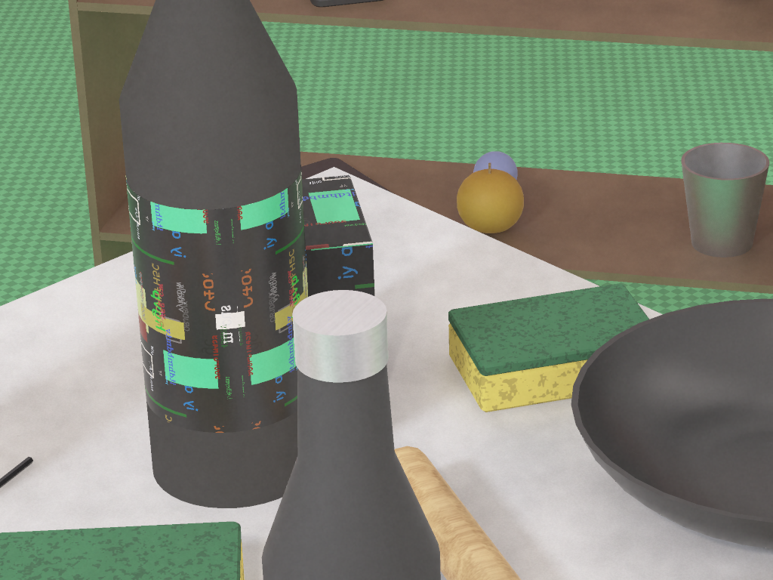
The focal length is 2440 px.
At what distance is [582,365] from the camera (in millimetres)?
1164

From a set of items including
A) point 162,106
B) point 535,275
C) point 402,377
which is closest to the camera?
point 162,106

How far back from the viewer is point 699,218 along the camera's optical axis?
2.226m

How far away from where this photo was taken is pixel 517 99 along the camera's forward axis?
316.2 centimetres

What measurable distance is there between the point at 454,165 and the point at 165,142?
1424 mm

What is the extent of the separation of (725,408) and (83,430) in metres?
0.304

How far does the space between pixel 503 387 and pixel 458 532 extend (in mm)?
141

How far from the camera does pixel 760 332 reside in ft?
3.815

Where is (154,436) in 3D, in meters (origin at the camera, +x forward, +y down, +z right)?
(1.105, 0.066, -0.105)

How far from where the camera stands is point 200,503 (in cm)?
110.0

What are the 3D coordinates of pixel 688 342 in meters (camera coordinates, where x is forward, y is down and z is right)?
(1.156, 0.025, 0.143)

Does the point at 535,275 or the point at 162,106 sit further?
the point at 535,275

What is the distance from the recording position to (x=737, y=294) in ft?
8.791

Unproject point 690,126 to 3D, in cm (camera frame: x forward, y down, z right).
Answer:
(307.1, -20.6, 38.2)

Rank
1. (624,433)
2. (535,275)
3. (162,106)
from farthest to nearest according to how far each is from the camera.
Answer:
(535,275), (624,433), (162,106)

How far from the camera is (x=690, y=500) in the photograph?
1.084 meters

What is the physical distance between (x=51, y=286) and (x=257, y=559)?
28.5cm

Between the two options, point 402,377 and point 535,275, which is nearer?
point 402,377

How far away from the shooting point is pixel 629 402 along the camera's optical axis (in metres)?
1.128

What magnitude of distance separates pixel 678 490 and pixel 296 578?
33.3cm

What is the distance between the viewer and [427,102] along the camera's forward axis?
3.162 m

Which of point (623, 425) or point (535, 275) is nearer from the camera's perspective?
point (623, 425)

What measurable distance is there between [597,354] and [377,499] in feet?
1.143
